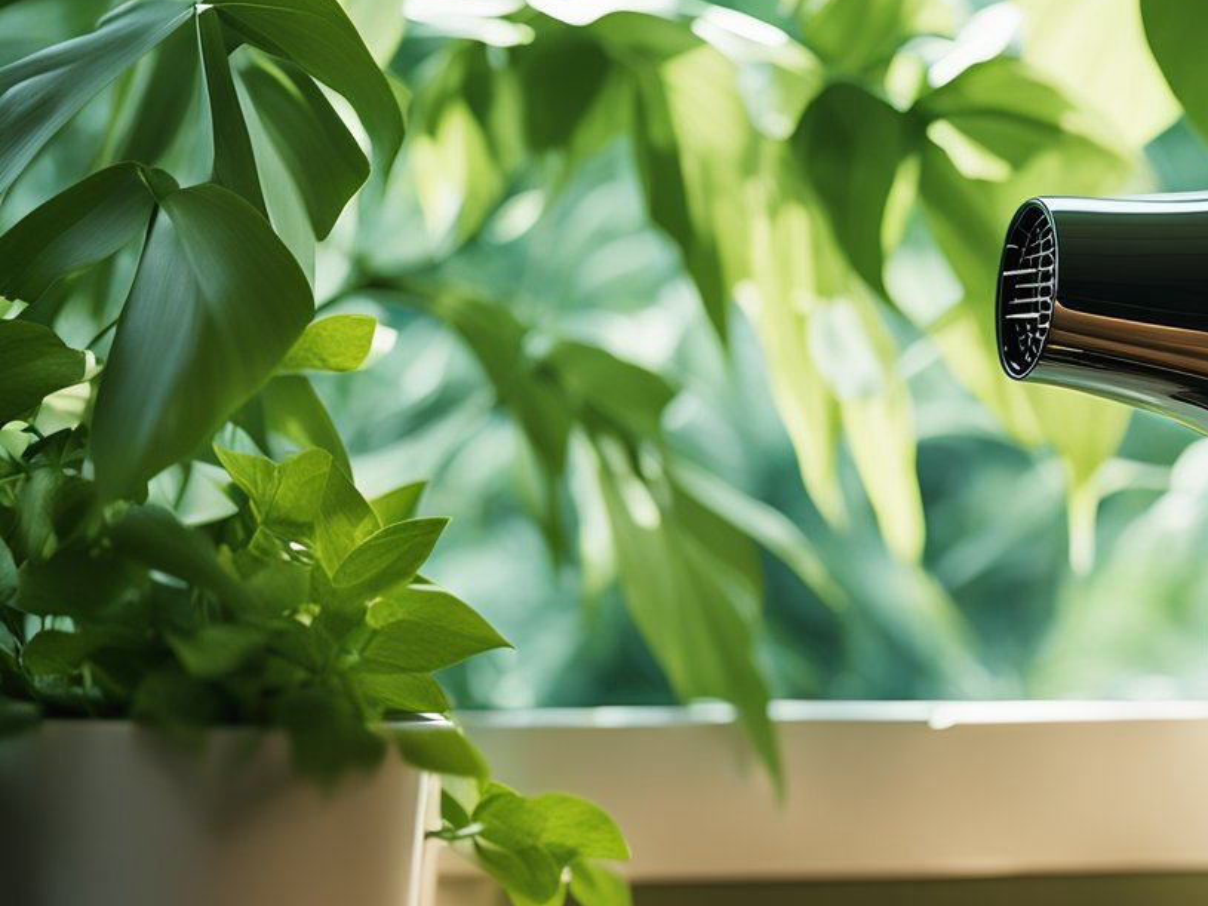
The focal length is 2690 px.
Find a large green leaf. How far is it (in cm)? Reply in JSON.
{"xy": [684, 602], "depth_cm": 111.8}
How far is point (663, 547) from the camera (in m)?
1.121
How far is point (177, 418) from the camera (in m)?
0.794
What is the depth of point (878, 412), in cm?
118.5
